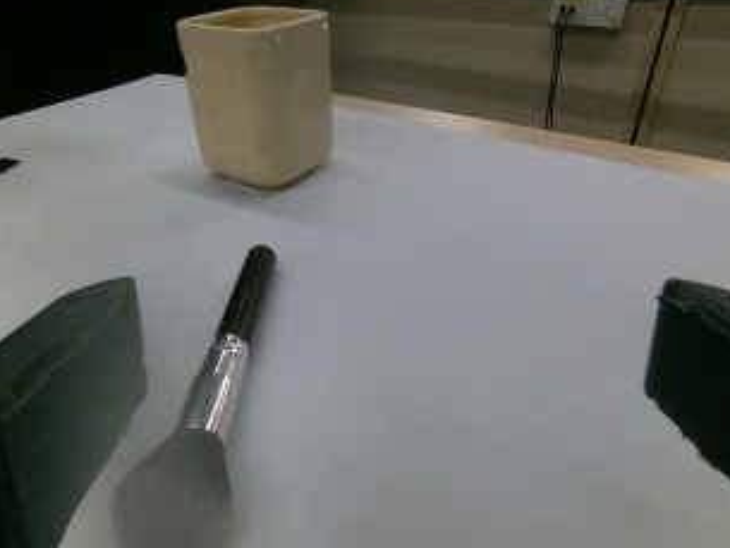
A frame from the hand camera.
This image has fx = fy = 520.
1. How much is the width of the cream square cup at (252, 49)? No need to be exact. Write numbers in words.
ninety-six millimetres
